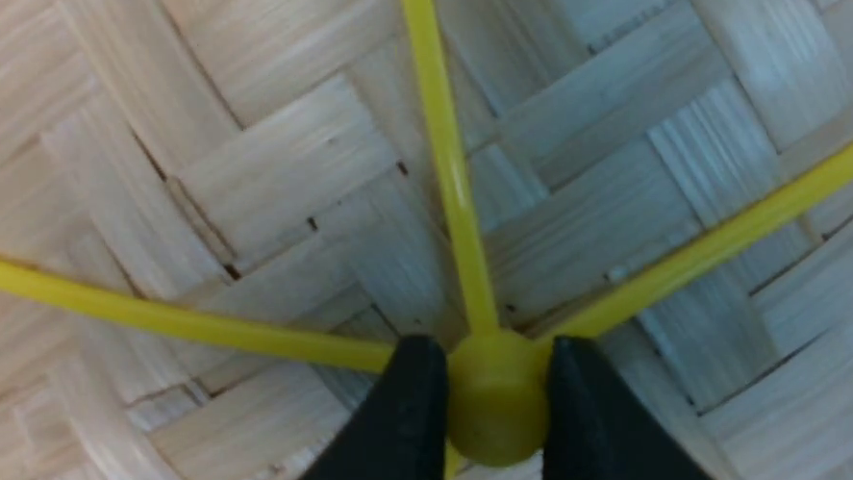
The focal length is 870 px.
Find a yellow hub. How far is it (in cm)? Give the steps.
Position in the image: (497, 363)
Endpoints: (498, 331), (498, 467)
Size in pixels = 467 − 331 = 136 px
Physical size ≈ 1.9 cm
Depth = focal length × physical size / size in pixels = 870 × 1.9 / 136 = 12.2 cm
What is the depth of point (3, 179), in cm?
13.0
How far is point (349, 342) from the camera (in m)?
0.135
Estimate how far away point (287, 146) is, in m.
0.127
